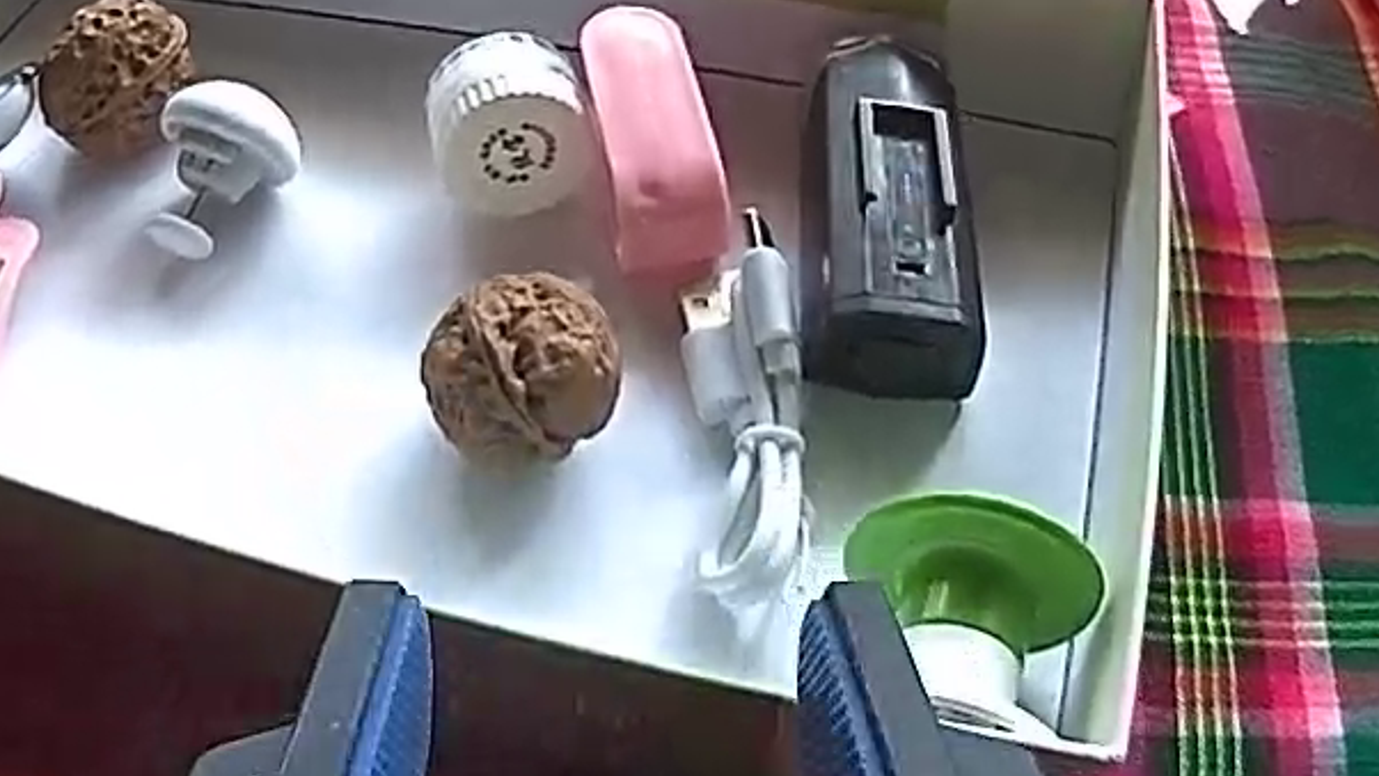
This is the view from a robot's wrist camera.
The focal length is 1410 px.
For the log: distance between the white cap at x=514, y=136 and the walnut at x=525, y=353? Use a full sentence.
The estimated distance from the walnut at x=525, y=353 to the white cap at x=514, y=136 is 5.1 cm.
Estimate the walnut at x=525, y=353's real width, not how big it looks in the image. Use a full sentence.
To fit around the walnut at x=525, y=353, the fingers should spread 2.8 cm.
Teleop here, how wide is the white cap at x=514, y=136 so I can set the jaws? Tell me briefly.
The white cap at x=514, y=136 has a width of 2.6 cm.
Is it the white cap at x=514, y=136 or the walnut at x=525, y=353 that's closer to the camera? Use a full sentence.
Weighing the white cap at x=514, y=136 against the walnut at x=525, y=353 for camera distance, the nearer is the walnut.
